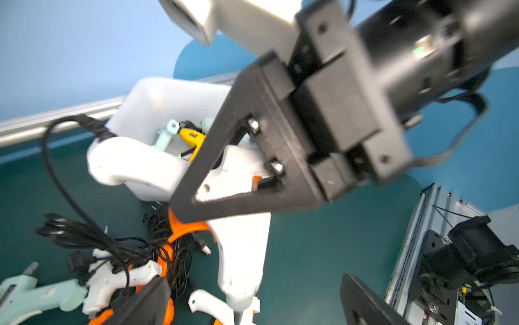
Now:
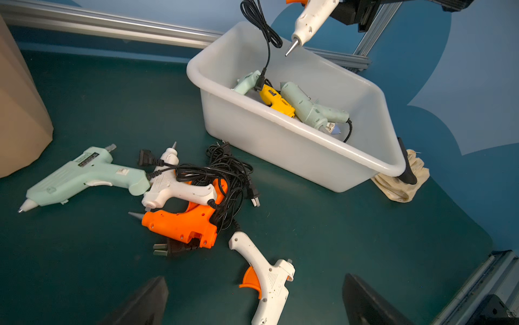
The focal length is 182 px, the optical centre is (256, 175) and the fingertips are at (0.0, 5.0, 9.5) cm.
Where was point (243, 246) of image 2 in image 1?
[203, 304]
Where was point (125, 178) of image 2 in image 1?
[53, 299]
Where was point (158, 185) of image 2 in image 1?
[96, 286]
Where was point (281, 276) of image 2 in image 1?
[247, 315]
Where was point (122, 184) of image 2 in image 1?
[53, 305]
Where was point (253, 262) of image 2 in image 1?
[217, 315]
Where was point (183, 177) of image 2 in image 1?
[120, 266]
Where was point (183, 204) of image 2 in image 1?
[132, 288]
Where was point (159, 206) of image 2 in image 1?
[104, 306]
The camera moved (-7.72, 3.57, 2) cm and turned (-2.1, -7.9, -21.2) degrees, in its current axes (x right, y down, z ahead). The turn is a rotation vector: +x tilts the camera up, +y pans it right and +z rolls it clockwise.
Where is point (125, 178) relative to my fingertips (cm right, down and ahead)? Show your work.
Same point in image 1: (53, 299)
Lens distortion: small
With the camera's turn undone = (53, 299) rotated by (2.1, 7.9, 21.2) degrees = (80, 209)
Disparity in x = 80 - 125 = -45 px
Pixels from centre = 80 - 256 = -176 px
Depth = (focal length * move right - pixels from centre * move ahead) / disparity = (182 * (-7.72) - (-176) * 2) / (-45) = (-1405.04 - (-352)) / (-45) = -1053.04 / (-45) = 23.4 cm
Right of the camera = (x - centre x) * depth / focal length = (125 - 256) * 23.4 / 182 = -16.8 cm
Down from the camera = (y - centre y) * depth / focal length = (178 - 175) * 23.4 / 182 = 0.4 cm
From the fingertips = (right, down, depth) - fingertips = (-16.8, 0.4, 23.4) - (0.0, 5.0, 9.5) = (-16.8, -4.6, 13.9) cm
Between the fingers? no
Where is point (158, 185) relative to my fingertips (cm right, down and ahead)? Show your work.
Same point in image 1: (96, 286)
Lens distortion: small
With the camera's turn undone = (96, 286) rotated by (2.1, 7.9, 21.2) degrees = (114, 213)
Disparity in x = 114 - 158 = -44 px
Pixels from centre = 114 - 256 = -142 px
Depth = (focal length * move right - pixels from centre * move ahead) / disparity = (182 * (-7.72) - (-142) * 2) / (-44) = (-1405.04 - (-284)) / (-44) = -1121.04 / (-44) = 25.5 cm
Right of the camera = (x - centre x) * depth / focal length = (158 - 256) * 25.5 / 182 = -13.7 cm
Down from the camera = (y - centre y) * depth / focal length = (185 - 175) * 25.5 / 182 = 1.4 cm
From the fingertips = (right, down, depth) - fingertips = (-13.7, 1.4, 25.5) - (0.0, 5.0, 9.5) = (-13.7, -3.6, 16.0) cm
Between the fingers? no
